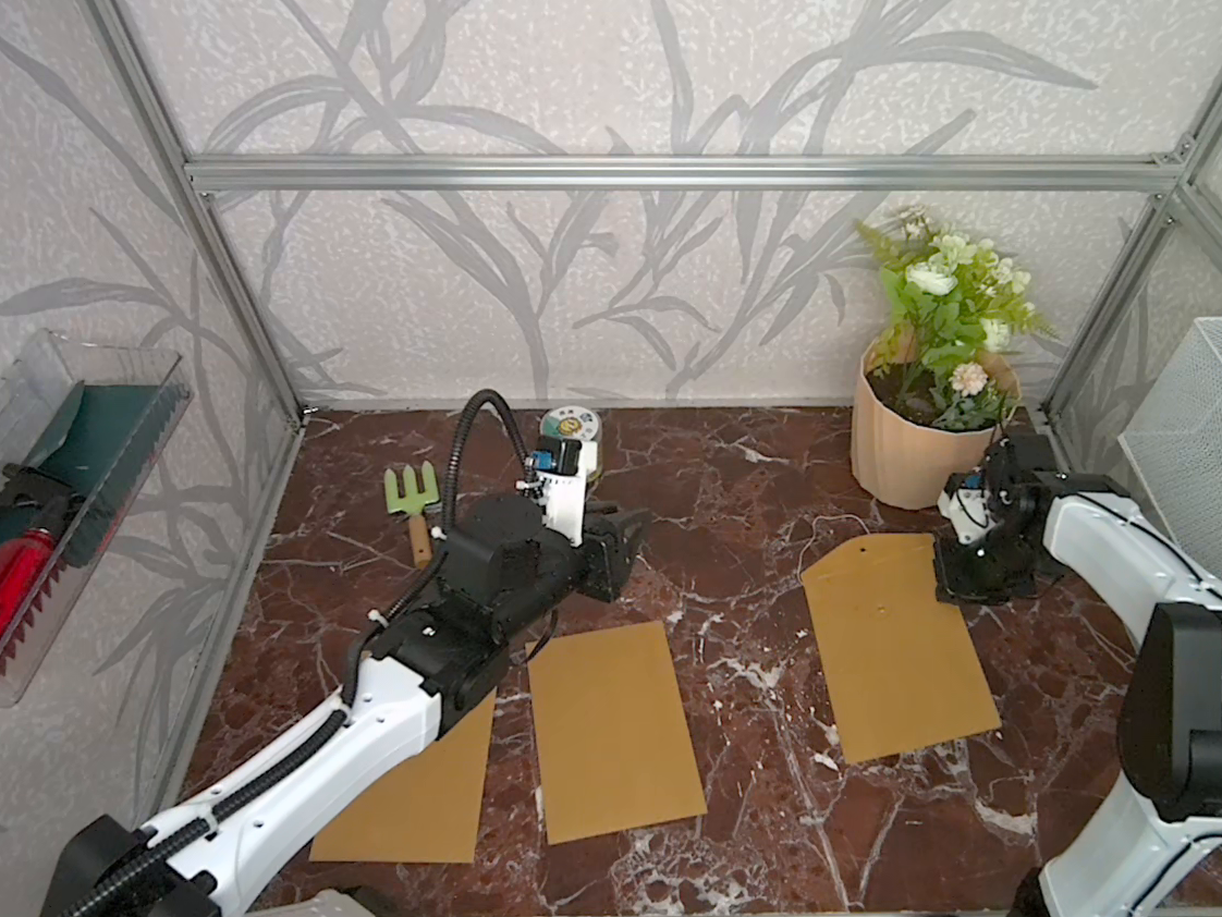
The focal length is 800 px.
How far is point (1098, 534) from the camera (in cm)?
62.0
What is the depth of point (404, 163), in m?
0.960
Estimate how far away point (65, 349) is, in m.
0.774
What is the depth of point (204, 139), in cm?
93.8
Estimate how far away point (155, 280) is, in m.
0.940
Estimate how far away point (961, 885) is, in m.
0.809
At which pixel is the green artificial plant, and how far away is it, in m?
(957, 309), 0.928 m
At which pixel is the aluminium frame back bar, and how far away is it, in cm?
(1163, 172), 95.3 cm
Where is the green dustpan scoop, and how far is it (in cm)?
(107, 420), 77.0 cm
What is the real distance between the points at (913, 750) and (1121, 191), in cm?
73.3
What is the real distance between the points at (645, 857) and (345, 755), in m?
0.436
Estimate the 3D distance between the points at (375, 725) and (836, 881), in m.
0.532
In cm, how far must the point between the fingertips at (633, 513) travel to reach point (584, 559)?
10.2
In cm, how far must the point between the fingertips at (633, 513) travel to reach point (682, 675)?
26.7
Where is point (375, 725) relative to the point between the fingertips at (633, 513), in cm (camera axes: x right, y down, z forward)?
-16.4, 12.4, -25.9
